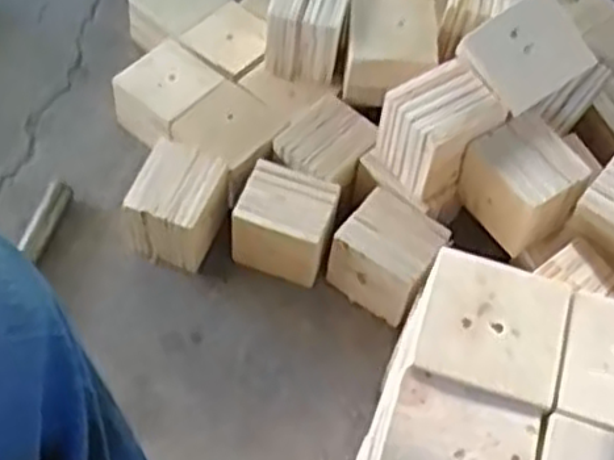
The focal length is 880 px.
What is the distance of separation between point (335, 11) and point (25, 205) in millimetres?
388

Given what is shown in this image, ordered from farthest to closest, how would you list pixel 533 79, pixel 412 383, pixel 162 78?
pixel 162 78 > pixel 533 79 > pixel 412 383

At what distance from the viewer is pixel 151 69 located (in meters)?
0.976

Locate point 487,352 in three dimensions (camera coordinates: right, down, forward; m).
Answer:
(0.114, 0.077, 0.556)

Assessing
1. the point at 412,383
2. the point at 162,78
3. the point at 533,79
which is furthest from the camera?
the point at 162,78

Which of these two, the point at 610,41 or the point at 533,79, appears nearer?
the point at 533,79

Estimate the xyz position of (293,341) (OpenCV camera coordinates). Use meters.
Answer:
(-0.013, 0.110, 0.871)

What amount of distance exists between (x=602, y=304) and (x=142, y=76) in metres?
0.570

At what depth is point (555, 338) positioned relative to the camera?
569 millimetres

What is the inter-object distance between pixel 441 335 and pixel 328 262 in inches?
13.57

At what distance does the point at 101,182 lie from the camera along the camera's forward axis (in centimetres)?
97.6

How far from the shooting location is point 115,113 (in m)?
0.997

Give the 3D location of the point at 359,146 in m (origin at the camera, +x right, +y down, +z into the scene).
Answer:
(0.055, -0.087, 0.914)

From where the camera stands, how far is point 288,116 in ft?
3.096

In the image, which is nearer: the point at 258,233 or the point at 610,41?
the point at 258,233

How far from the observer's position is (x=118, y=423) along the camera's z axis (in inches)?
21.57

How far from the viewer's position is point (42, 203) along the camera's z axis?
914mm

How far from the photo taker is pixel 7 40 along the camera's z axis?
1.079m

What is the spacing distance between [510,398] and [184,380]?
0.397 metres

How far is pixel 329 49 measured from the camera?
3.062 feet

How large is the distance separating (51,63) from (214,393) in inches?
19.44

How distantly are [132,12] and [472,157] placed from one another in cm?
46.4
